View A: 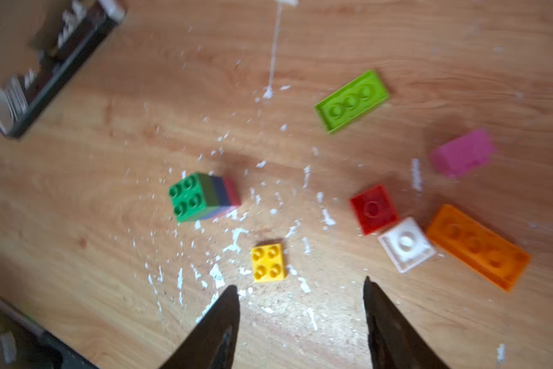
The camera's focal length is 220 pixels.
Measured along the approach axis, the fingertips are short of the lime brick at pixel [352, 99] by 0.16 meters.
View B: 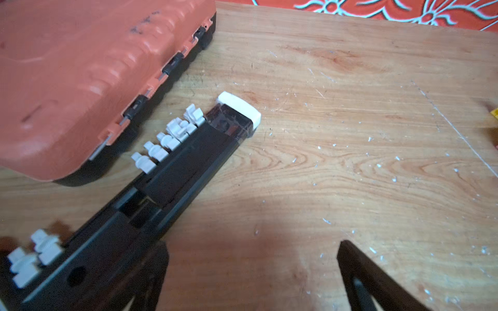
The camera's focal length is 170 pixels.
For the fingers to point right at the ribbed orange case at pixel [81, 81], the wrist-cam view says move up.
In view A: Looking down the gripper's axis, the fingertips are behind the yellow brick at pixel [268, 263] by 0.09 meters.
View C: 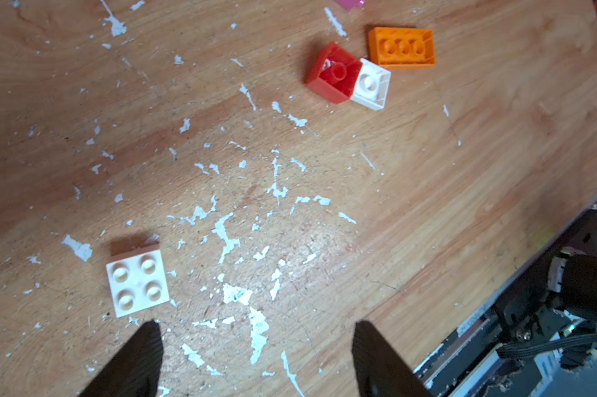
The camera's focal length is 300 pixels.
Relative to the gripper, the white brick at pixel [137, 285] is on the left.
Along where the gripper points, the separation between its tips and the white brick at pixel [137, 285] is 0.07 meters.
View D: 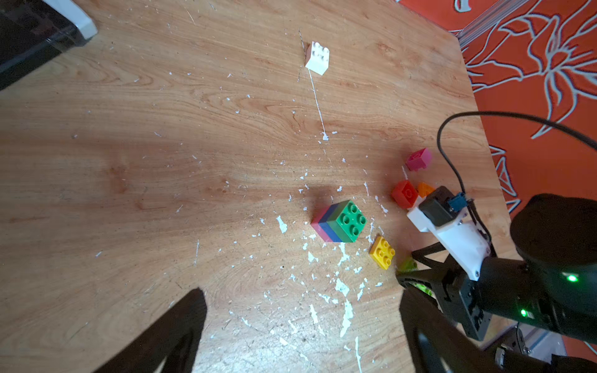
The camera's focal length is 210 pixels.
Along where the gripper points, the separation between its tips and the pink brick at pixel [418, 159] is 0.28 meters.
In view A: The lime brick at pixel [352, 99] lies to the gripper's right.
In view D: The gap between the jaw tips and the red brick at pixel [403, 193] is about 0.29 meters.
